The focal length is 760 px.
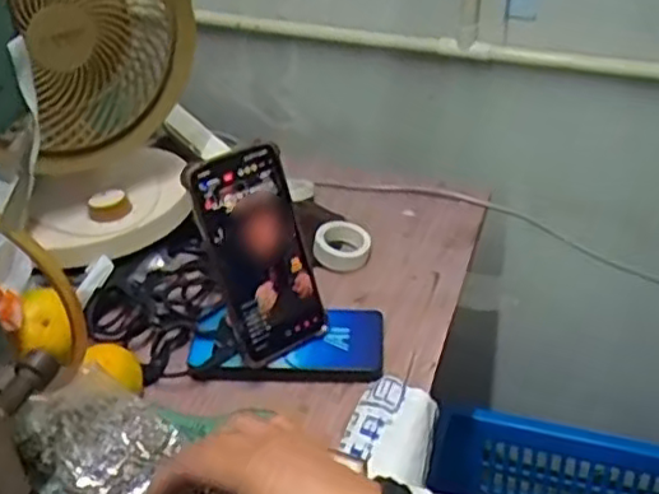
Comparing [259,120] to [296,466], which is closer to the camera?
[296,466]

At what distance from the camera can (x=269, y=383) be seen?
61.6 centimetres

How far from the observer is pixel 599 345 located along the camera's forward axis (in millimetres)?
1200

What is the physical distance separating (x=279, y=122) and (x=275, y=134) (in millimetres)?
33

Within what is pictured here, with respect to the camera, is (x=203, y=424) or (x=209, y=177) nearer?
(x=203, y=424)

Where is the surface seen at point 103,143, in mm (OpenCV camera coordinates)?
(-202, -93, 686)

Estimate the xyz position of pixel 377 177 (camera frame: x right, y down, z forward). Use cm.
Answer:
(5.5, -7.8, 85.9)

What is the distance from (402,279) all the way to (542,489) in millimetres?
496

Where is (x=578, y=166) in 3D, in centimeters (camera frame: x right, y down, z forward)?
(33.7, -11.0, 102.9)

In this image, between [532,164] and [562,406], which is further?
[562,406]

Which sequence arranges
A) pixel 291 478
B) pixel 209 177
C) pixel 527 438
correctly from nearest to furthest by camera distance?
1. pixel 291 478
2. pixel 209 177
3. pixel 527 438

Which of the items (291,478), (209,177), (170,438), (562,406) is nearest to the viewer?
(291,478)

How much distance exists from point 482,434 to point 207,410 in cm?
53.9

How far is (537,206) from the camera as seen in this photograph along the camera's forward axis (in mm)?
1103

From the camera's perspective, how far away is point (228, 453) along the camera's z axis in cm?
41.6

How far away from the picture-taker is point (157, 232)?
0.703m

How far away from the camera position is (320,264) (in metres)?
0.731

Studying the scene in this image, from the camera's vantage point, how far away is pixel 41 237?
0.683m

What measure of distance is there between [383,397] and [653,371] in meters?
0.799

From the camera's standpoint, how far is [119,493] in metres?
0.455

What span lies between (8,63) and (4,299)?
12.74 inches

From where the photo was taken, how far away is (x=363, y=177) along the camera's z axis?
864mm

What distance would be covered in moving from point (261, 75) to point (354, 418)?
628 millimetres
